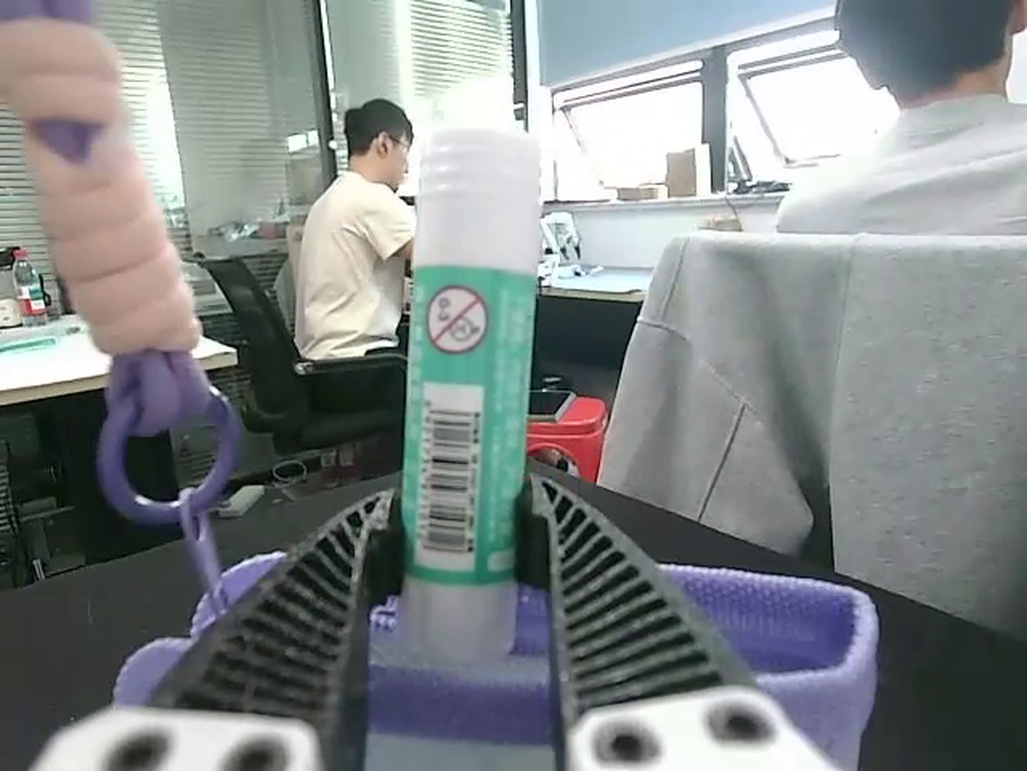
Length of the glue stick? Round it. 4 inches
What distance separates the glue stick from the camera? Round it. 5 inches
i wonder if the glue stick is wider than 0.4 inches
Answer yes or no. yes
